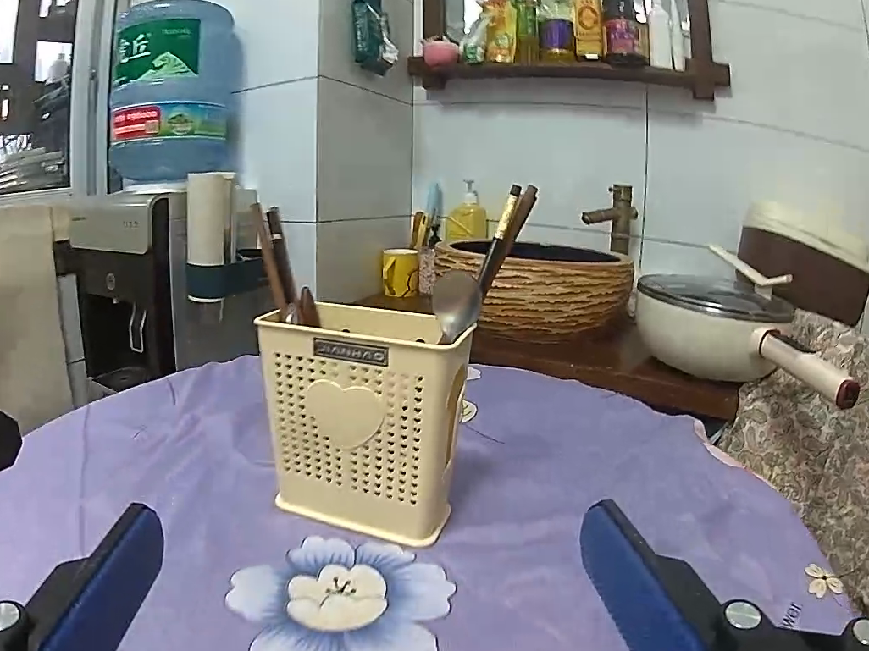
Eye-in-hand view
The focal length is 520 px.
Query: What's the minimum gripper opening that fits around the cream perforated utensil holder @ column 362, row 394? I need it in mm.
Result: 137
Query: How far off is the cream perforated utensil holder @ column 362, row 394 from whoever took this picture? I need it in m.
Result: 0.339
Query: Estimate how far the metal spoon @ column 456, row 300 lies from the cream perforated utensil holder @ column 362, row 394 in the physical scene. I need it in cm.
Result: 9.1
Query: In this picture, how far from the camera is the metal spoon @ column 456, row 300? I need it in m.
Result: 0.352
